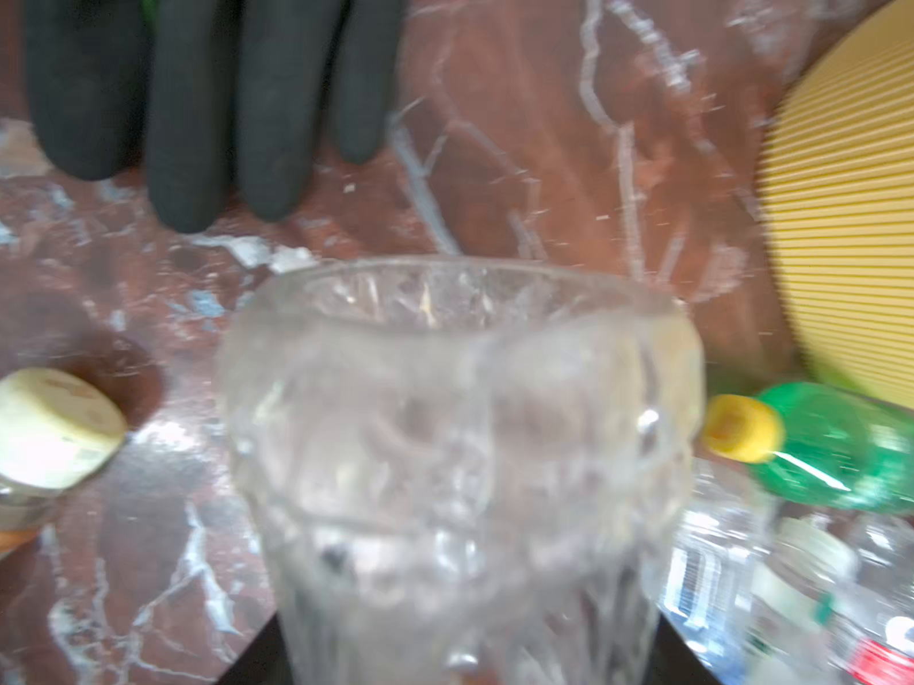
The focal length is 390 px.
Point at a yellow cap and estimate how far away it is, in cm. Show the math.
Pixel: (742, 429)
Edges: (738, 461), (750, 398)
Size in the image = sqrt((750 - 738)^2 + (461 - 398)^2) = 64 px
Physical size: about 2.9 cm
Distance = focal length * physical size / size in the image = 390 * 2.9 / 64 = 17.7 cm
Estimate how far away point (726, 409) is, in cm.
19.4
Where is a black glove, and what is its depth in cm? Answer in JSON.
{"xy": [225, 75], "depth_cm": 11.7}
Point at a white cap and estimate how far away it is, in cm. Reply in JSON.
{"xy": [41, 427], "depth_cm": 10.4}
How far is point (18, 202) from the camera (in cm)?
11.8
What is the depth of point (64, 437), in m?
0.107
